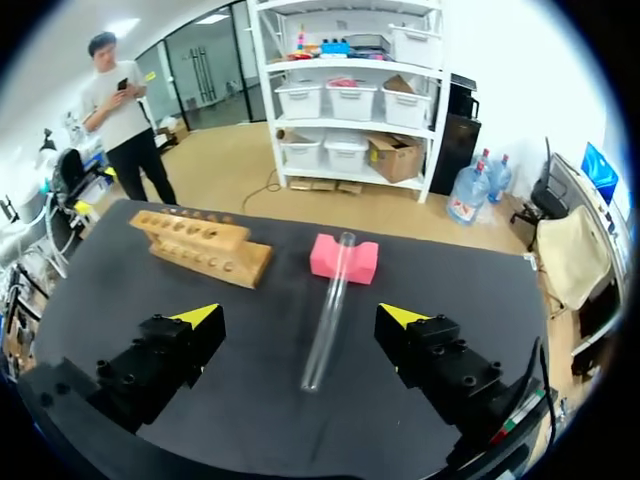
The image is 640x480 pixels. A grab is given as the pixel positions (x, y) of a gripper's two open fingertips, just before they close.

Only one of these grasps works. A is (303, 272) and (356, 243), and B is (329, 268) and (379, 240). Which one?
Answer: A

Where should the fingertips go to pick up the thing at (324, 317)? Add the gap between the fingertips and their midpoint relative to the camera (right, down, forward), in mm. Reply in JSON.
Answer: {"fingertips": [[308, 269], [374, 282]], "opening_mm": 90, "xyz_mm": [45, 56, 269]}

